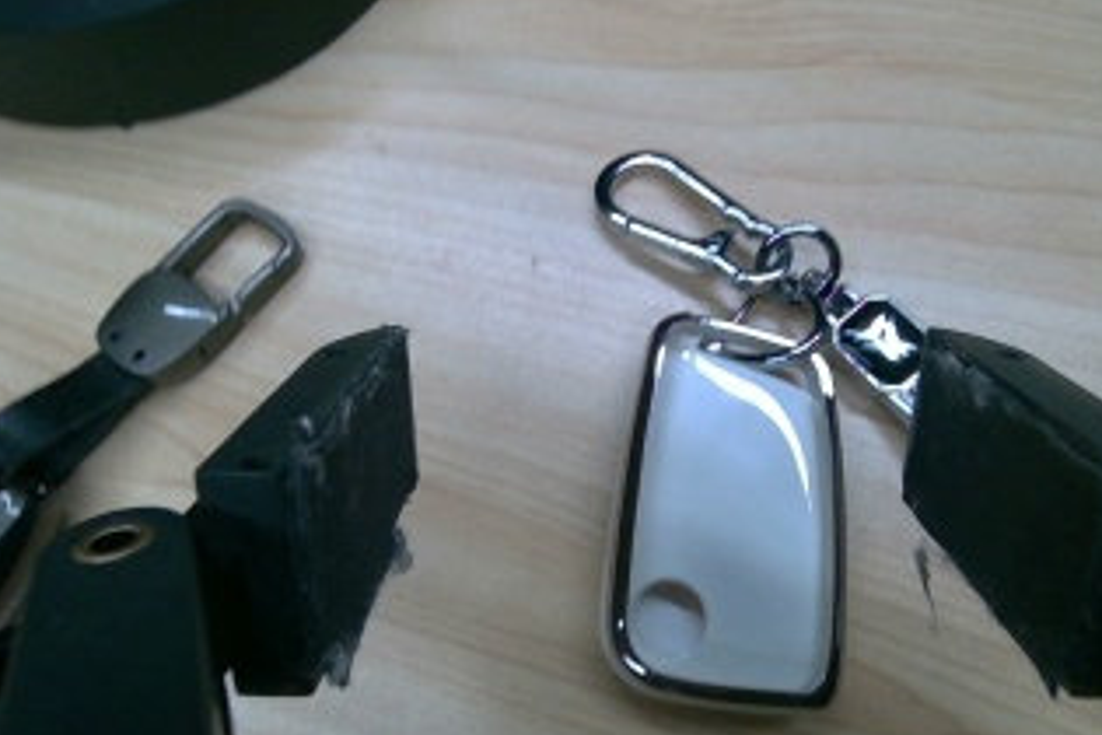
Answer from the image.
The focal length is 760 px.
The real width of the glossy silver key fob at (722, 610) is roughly four centimetres.
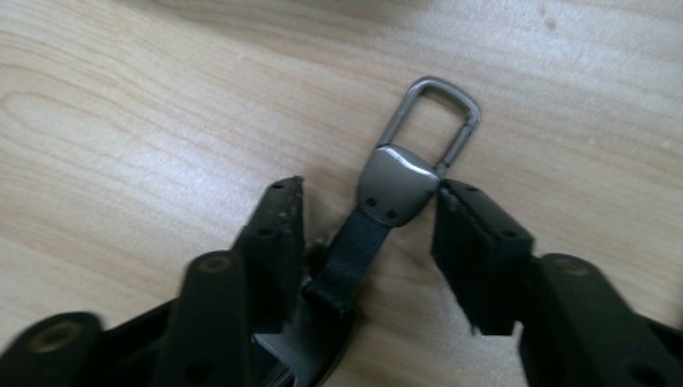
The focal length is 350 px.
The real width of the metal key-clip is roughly two centimetres.
